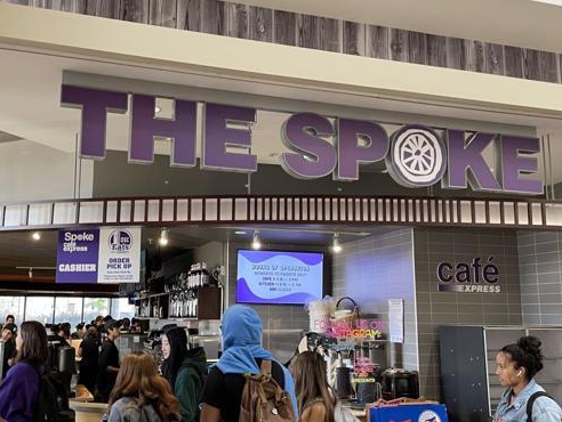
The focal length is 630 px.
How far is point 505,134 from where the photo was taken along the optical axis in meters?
4.48

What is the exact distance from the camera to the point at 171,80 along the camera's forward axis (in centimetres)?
362

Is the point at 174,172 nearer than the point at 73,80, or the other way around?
the point at 73,80

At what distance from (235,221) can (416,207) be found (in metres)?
1.49

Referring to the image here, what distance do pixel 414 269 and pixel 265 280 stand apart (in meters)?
2.03

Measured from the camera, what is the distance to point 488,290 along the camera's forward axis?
7267 millimetres

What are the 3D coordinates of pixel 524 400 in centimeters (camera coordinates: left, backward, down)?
(-138, -369, 108)

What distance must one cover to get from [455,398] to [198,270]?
3907mm

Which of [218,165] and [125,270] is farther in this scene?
[125,270]

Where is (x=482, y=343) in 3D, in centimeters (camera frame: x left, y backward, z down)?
(-193, -623, 128)

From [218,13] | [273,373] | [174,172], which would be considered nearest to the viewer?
[273,373]

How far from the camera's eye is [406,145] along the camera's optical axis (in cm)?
419

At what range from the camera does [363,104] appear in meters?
4.07

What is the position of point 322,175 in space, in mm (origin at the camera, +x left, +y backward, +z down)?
(-257, -3961, -224)

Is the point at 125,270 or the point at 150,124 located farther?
the point at 125,270

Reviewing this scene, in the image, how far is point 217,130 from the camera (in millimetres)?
3751

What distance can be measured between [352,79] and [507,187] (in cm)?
141

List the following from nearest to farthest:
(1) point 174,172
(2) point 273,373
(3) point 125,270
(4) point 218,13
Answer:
(2) point 273,373 < (4) point 218,13 < (3) point 125,270 < (1) point 174,172

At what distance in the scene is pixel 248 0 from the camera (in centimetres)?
395

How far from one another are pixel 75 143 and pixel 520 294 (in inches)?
203

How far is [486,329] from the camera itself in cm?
634

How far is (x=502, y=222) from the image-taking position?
5.30 m

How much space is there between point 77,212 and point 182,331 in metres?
1.71
